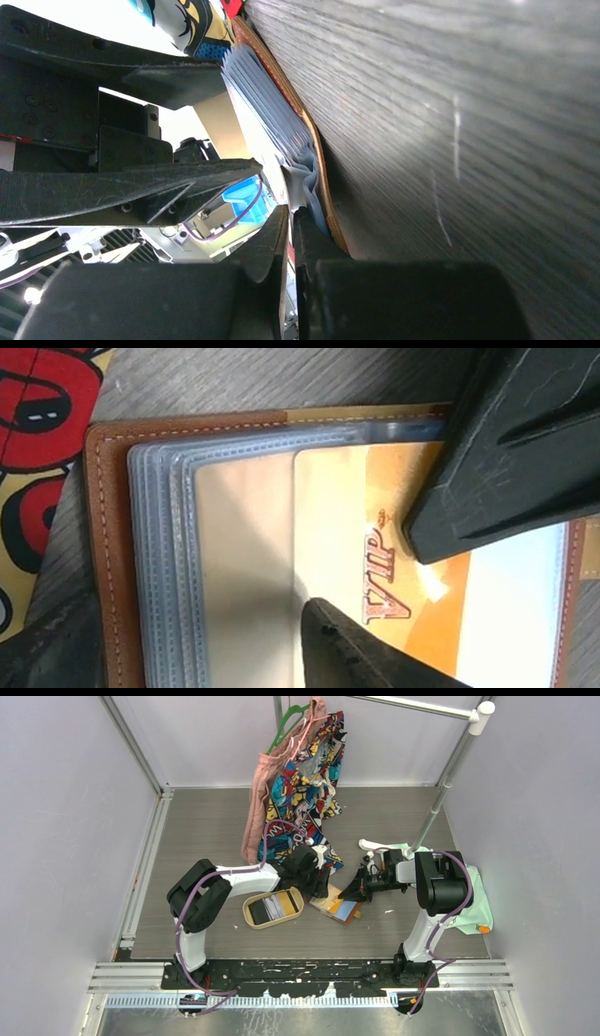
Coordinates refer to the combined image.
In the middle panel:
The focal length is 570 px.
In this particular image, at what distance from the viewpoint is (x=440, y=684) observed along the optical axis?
8.9cm

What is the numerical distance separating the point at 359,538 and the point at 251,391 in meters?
0.049

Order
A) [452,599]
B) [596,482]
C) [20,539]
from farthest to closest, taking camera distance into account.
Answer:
[452,599]
[596,482]
[20,539]

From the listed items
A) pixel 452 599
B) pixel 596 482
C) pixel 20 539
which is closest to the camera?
pixel 20 539

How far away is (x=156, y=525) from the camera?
132 mm

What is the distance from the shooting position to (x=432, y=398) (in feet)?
0.618

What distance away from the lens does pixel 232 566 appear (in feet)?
0.455

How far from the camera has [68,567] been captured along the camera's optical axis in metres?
0.138

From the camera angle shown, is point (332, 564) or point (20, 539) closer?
point (20, 539)

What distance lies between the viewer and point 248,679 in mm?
148

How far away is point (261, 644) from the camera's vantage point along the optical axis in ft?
0.484

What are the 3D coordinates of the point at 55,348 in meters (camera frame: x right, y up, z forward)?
(-0.056, 0.039, 0.123)

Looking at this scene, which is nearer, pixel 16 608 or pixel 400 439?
pixel 16 608

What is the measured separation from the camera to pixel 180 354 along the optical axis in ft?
0.468

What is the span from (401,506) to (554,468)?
1.47 inches

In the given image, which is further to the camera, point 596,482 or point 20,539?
point 596,482

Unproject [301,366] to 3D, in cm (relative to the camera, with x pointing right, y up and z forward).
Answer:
(0.0, 4.2, 16.2)

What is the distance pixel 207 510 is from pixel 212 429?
0.026 m

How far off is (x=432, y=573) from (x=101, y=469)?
9.6cm

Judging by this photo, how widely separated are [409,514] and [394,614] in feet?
0.098

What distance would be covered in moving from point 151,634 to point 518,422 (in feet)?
0.343

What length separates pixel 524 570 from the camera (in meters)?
0.180

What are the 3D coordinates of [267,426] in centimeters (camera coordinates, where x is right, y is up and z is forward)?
(-0.9, 2.5, 15.5)
